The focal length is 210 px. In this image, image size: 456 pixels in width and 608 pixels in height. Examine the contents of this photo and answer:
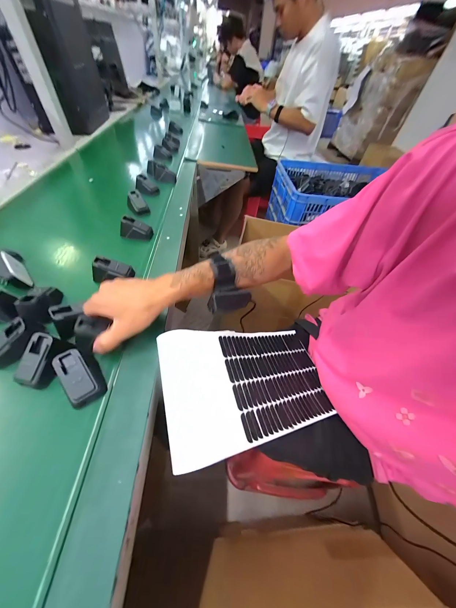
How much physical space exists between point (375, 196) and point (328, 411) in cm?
32.1

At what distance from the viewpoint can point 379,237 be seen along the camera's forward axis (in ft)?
0.790

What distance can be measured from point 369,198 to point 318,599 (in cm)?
66.2

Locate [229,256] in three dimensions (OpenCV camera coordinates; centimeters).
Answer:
(0.2, -7.7, 34.4)

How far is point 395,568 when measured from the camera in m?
0.426

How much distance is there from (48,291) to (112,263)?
0.109 metres

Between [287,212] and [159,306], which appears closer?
[159,306]

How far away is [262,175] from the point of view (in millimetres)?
1430

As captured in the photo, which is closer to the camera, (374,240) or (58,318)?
(374,240)

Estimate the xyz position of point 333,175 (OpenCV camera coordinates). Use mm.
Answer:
(519, -632, 1035)

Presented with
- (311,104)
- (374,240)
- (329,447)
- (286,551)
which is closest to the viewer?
(374,240)

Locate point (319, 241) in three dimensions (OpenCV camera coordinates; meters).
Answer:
(0.126, -0.086, 0.291)

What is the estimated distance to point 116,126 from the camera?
116.6 cm

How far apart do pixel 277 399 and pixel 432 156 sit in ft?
1.092

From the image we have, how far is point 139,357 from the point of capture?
311mm

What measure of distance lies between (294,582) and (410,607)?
7.53 inches

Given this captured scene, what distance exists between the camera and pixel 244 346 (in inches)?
14.57

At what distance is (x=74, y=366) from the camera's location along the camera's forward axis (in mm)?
270

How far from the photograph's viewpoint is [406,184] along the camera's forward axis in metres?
0.202

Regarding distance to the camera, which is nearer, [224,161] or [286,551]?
[286,551]

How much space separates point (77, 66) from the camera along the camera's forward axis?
0.833 meters

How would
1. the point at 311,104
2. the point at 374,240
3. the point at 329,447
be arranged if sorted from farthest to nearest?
the point at 311,104, the point at 329,447, the point at 374,240

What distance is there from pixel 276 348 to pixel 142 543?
19.82 inches
